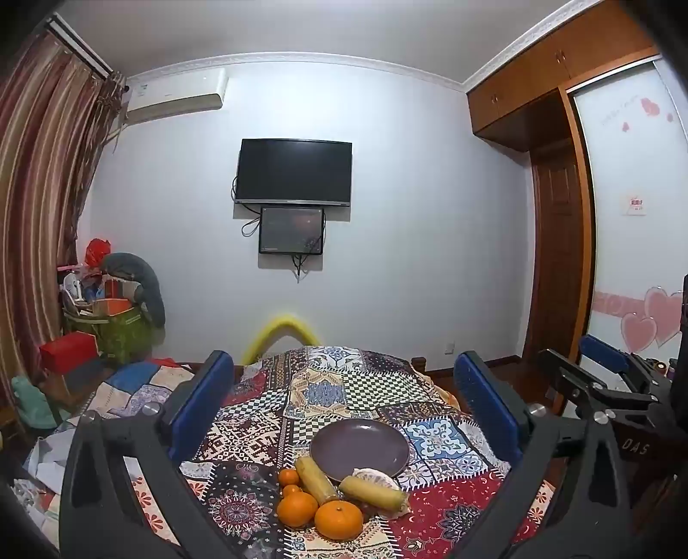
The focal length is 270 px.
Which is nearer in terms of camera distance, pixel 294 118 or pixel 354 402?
pixel 354 402

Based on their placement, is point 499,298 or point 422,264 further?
point 499,298

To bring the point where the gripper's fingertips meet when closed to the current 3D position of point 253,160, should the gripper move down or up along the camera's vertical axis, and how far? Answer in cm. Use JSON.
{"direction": "up", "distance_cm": 77.2}

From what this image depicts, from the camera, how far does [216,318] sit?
1586 mm

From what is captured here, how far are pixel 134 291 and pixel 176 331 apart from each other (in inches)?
16.31

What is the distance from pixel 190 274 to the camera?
1527 mm

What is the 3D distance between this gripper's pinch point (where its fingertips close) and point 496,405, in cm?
7.8

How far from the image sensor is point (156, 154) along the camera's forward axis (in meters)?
1.389

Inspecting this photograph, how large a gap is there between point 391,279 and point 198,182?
147.6cm

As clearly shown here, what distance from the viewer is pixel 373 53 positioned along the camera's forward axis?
1475mm

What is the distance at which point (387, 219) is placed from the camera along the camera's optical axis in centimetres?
173.7

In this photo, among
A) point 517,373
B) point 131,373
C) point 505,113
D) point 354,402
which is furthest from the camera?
point 517,373

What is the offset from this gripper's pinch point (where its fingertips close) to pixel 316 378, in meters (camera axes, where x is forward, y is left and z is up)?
(0.636, 0.088, -0.274)

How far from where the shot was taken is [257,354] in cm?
163.4

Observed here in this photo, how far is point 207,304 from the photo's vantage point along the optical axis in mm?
1567

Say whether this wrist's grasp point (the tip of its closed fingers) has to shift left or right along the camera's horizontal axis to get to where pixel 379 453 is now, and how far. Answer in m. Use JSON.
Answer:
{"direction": "right", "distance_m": 0.069}

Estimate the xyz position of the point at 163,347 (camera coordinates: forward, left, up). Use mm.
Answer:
(1521, 1302, -498)

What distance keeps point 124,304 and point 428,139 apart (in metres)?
2.380

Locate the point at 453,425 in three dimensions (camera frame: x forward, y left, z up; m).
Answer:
(0.530, -0.264, -0.359)

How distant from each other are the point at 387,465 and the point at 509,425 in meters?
0.457

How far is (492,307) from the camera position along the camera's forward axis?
198.3 centimetres

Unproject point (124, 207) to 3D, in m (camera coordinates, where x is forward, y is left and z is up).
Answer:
(1.371, 1.601, 0.509)

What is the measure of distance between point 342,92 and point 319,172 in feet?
2.311

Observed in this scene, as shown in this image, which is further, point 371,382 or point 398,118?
point 398,118

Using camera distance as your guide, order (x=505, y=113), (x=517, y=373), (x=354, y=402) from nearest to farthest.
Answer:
1. (x=354, y=402)
2. (x=505, y=113)
3. (x=517, y=373)

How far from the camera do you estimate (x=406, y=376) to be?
34.03 inches

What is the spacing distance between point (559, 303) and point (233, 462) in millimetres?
2334
